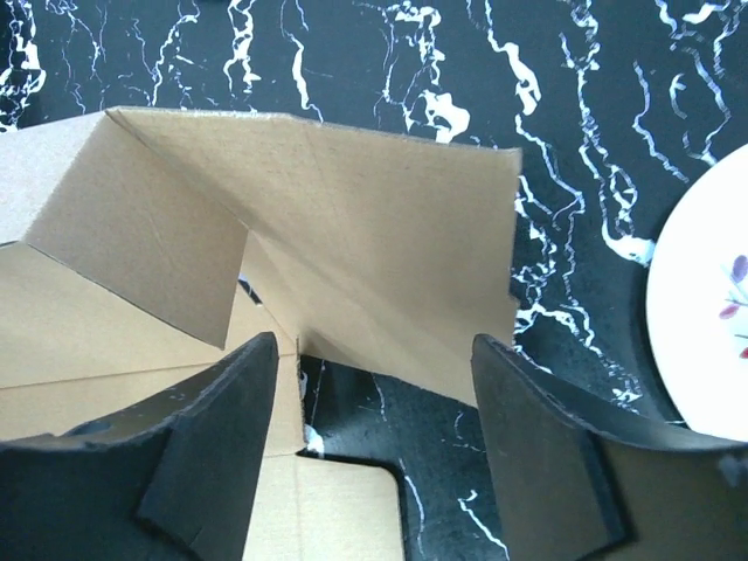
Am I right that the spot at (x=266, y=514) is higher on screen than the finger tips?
no
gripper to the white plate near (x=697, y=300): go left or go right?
right
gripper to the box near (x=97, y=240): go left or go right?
left
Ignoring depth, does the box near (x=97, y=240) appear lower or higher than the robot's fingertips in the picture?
higher
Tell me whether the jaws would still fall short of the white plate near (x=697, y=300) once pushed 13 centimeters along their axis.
no
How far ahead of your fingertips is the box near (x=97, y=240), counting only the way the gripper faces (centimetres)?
1.0 centimeters
